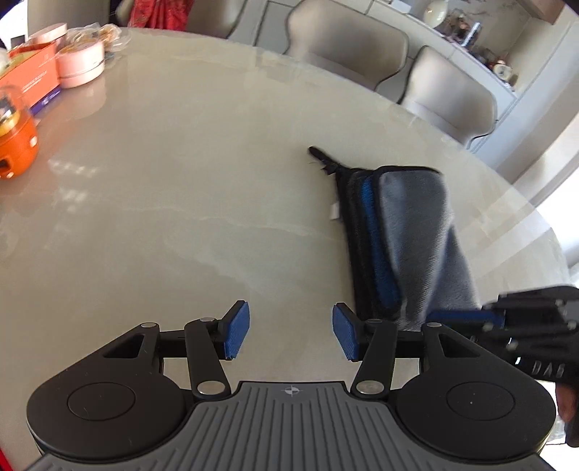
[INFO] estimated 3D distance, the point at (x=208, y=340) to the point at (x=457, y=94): 1.181m.
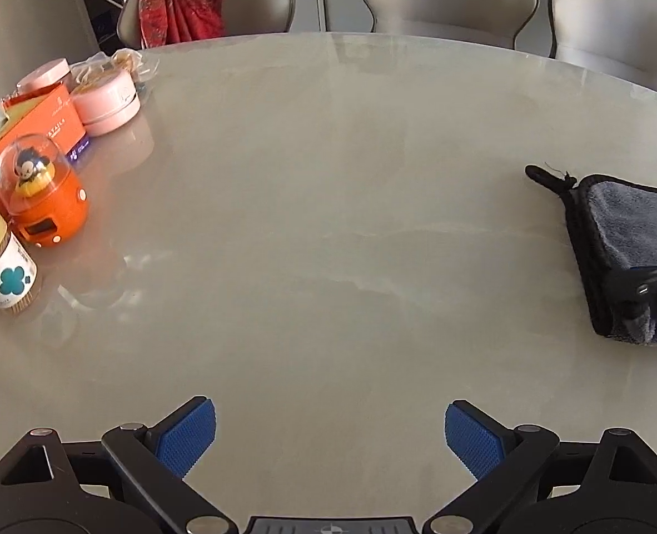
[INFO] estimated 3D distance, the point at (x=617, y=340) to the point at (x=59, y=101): 0.521m.
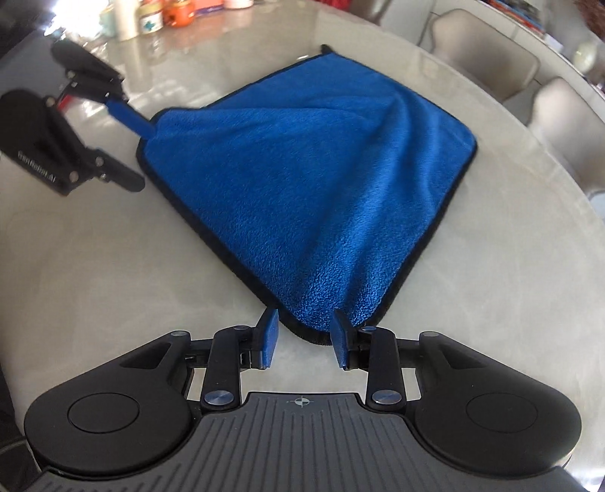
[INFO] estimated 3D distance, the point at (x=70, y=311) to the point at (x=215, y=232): 0.138m.
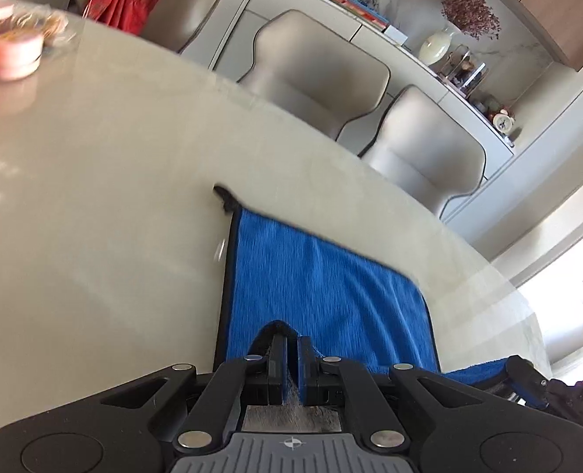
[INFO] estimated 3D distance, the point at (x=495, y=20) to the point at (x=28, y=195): 1.527m.
